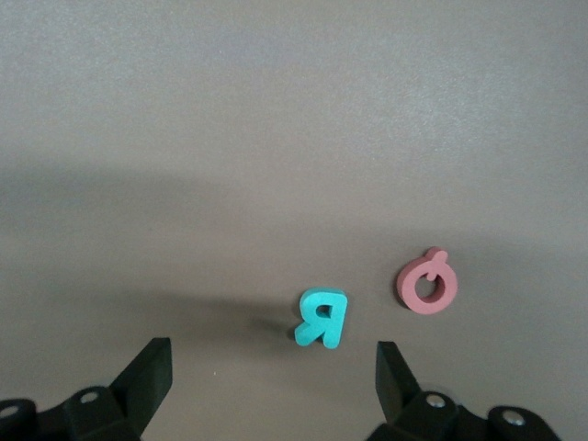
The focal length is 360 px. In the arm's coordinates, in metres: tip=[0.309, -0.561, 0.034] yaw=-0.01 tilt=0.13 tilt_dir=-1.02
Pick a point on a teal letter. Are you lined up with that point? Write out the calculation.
Teal letter: pixel (322, 323)
Going straight down, the gripper lands at: (273, 317)
Offset right in the picture ≈ 0.027 m
Offset up in the picture ≈ -0.002 m
Picture right, in the arm's axes = (cos(yaw), sin(yaw)) = (cos(-0.01), sin(-0.01)) = (1.000, -0.010)
Picture up, in the arm's axes = (-sin(yaw), cos(yaw)) = (0.010, 1.000)
Move = offset right × picture right + offset up × picture up = 0.027 × (1.000, -0.010) + (-0.002) × (0.010, 1.000) = (0.027, -0.002) m
Target = tip + move = (0.309, -0.561) + (0.027, -0.002) = (0.336, -0.563) m
Length of the move = √(0.027² + (-0.002)²) = 0.027 m
Lined up (within 0.02 m)? 0.027 ≥ 0.02, so no
